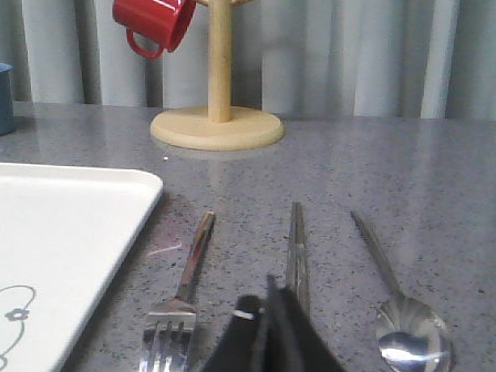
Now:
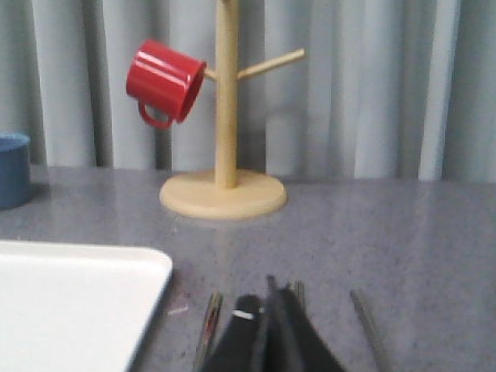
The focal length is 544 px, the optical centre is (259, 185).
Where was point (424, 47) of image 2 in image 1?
out of view
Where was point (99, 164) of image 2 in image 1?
[87, 102]
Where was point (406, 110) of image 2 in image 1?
[409, 45]
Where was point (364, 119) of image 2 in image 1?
[365, 54]
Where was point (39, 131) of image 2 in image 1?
[23, 69]
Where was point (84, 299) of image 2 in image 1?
[68, 215]
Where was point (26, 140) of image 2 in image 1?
[7, 67]
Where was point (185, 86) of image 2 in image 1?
[175, 11]
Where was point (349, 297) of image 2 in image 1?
[350, 217]
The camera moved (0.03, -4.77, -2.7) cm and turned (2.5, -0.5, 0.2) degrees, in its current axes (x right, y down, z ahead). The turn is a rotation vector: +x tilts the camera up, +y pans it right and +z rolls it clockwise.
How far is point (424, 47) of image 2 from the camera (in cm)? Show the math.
In image 1: out of view, so can't triangulate
Depth by eye ≈ 69.3 cm
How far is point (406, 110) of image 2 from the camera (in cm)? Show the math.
In image 1: (409, 45)
Lens distortion: small
Corrected for the turn = (409, 45) rotated by (-2.5, 0.5, -0.2) degrees = (412, 69)
Parallax in y = 69 − 110 = -41 px
Pixels from centre = 69 − 185 = -116 px
Depth = (focal length × move down − pixels from centre × move ahead) ÷ parallax = (544 × (-4.77) − (-116) × (-2.7)) ÷ (-41) = (-2594.88 − 313.2) ÷ (-41) = -2908.08 ÷ (-41) = 70.9 cm
